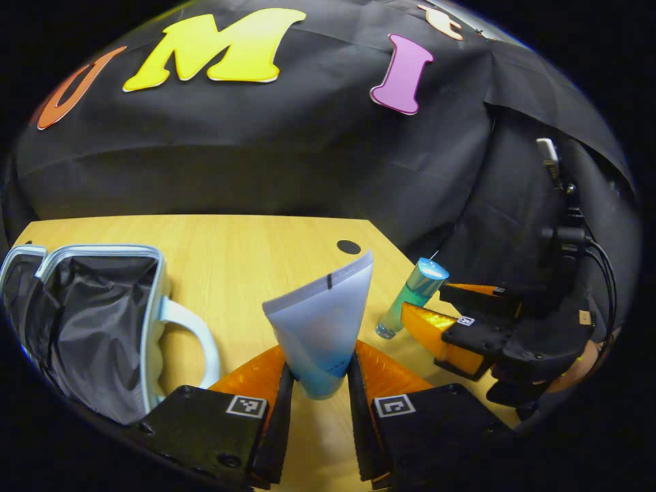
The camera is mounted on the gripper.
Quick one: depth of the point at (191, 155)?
34.6cm
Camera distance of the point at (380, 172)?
54.4cm
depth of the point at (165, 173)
34.3cm
